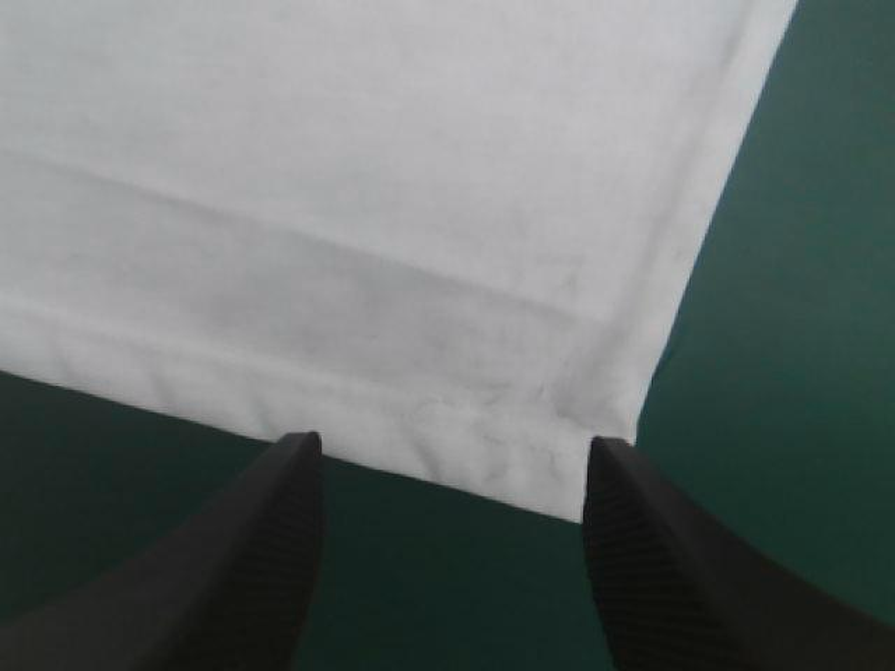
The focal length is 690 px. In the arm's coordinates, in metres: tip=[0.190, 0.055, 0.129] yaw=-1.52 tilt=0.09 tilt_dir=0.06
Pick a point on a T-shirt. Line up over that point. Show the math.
T-shirt: pixel (390, 182)
Going straight down, the gripper lands at: (452, 376)
Error right in the picture ~ -0.016 m
Error up in the picture ~ 0.048 m
Picture right, in the arm's axes = (cos(yaw), sin(yaw)) = (cos(-1.52), sin(-1.52)) = (0.051, -0.999)
Picture up, in the arm's axes = (-sin(yaw), cos(yaw)) = (0.999, 0.051)
Move = error right * picture right + error up * picture up = -0.016 * (0.051, -0.999) + 0.048 * (0.999, 0.051) = (0.047, 0.018) m
New position = tip + move = (0.190, 0.055) + (0.047, 0.018) = (0.237, 0.073) m
Distance to move = sqrt(0.047**2 + 0.018**2) = 0.050 m
Lined up to begin with (within 0.02 m)? 0.050 >= 0.02, so no
